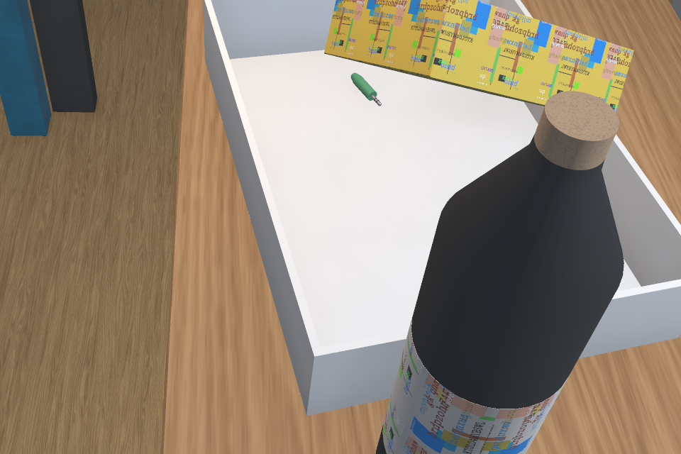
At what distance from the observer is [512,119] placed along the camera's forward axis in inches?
31.92

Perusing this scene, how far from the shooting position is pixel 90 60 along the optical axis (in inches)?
81.28

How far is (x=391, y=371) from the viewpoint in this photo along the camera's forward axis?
0.57 metres

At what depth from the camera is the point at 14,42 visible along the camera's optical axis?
1851 mm

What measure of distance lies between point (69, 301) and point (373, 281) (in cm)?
124.1

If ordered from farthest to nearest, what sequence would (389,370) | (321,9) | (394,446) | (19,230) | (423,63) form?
1. (19,230)
2. (321,9)
3. (423,63)
4. (389,370)
5. (394,446)

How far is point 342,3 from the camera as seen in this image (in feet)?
2.34

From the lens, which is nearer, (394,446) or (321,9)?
(394,446)

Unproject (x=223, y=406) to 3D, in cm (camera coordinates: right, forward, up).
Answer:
(-8.1, 58.2, -12.4)

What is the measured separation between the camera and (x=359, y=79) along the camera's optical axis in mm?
813

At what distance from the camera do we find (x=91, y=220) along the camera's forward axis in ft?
6.23

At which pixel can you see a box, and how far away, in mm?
[477, 48], 612 mm

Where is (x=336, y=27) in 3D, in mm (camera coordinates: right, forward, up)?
(-3, 718, 170)

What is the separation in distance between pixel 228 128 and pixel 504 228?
1.411 ft

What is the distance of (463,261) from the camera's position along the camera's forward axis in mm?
374

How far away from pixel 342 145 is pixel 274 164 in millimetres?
67

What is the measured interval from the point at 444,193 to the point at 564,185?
1.286 feet

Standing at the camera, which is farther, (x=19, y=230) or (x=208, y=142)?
(x=19, y=230)
